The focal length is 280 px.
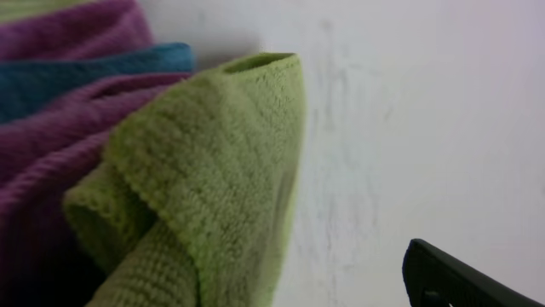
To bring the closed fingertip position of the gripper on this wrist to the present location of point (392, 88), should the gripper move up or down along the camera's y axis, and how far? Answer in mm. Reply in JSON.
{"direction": "up", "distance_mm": 79}

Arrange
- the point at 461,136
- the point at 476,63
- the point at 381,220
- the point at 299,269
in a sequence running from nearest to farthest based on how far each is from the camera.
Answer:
1. the point at 476,63
2. the point at 461,136
3. the point at 381,220
4. the point at 299,269

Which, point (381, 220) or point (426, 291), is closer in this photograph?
point (426, 291)

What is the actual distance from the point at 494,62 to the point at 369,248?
187 mm

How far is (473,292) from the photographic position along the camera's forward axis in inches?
2.47

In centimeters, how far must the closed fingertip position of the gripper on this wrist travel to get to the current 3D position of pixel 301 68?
14.3

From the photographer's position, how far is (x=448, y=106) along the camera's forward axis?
190mm

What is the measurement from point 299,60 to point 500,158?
0.16 m

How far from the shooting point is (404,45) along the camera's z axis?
0.578 ft

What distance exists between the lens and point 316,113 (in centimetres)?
21.5

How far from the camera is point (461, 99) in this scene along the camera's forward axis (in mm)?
187

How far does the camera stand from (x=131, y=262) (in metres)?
0.07

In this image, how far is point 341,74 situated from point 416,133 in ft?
0.23

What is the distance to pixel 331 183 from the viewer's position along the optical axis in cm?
24.5

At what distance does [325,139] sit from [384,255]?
140mm

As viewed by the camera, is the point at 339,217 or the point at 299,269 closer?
the point at 339,217

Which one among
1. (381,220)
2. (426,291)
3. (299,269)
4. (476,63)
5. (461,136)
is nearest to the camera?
(426,291)

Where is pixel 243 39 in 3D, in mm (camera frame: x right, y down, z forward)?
(-22, -83, 201)

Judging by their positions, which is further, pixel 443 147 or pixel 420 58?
pixel 443 147

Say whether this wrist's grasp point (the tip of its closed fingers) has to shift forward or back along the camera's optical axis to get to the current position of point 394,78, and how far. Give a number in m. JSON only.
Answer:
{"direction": "forward", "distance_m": 0.092}

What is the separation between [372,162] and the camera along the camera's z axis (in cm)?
22.3

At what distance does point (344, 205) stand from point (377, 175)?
0.04 meters

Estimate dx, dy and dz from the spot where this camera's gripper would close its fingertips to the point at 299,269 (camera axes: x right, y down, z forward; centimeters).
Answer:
(2.9, 9.9, 22.1)

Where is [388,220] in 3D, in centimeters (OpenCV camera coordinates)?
(10.3, 6.0, 25.0)

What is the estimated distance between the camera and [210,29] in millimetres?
203

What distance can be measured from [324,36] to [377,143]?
0.09 m

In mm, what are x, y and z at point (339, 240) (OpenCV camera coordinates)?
(65, 86, 277)
